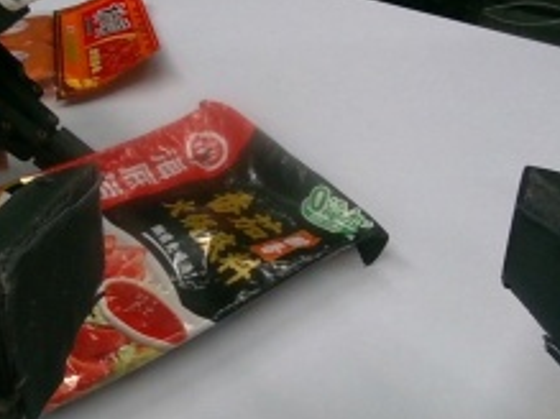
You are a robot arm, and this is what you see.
| the packet at (221, 213) camera depth | 29.0 cm |
| d(the packet at (221, 213), the spot at (152, 361)) | 8.1 cm |
| the spot at (152, 361) z distance from camera | 25.2 cm |
| the spot at (510, 177) to the spot at (412, 157) dist | 5.7 cm |
| depth to the spot at (510, 177) | 33.6 cm |
| distance camera to the spot at (19, 279) | 6.7 cm |
| greater camera distance (the spot at (412, 157), the spot at (21, 246)) | The spot at (412, 157) |
| the spot at (423, 72) camera range | 43.2 cm |
